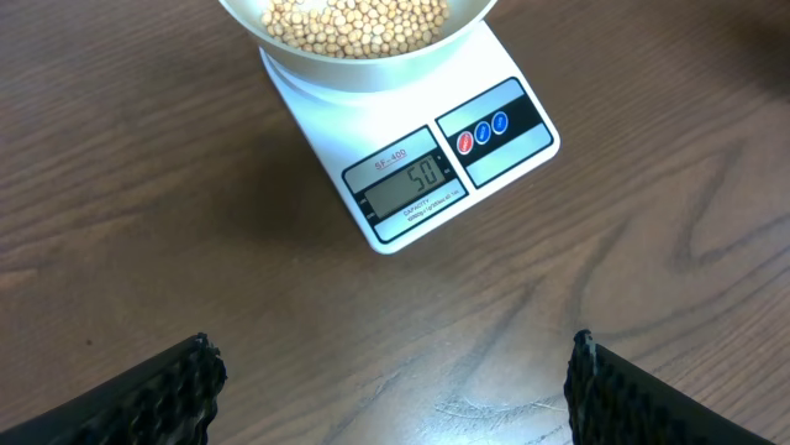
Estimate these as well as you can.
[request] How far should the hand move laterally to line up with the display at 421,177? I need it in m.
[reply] 0.016 m right, approximately.
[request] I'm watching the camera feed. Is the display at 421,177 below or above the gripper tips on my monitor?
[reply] The display at 421,177 appears above the gripper tips in the picture.
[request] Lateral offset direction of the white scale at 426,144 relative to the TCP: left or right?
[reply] My answer: right.
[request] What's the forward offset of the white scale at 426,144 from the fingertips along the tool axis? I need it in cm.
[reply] 19.7 cm along the approach axis.
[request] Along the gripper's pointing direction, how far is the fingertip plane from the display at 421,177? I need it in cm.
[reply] Roughly 18.5 cm ahead of the tips.
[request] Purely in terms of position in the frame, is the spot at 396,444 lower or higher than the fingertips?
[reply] In the frame, the spot at 396,444 appears lower than the fingertips.
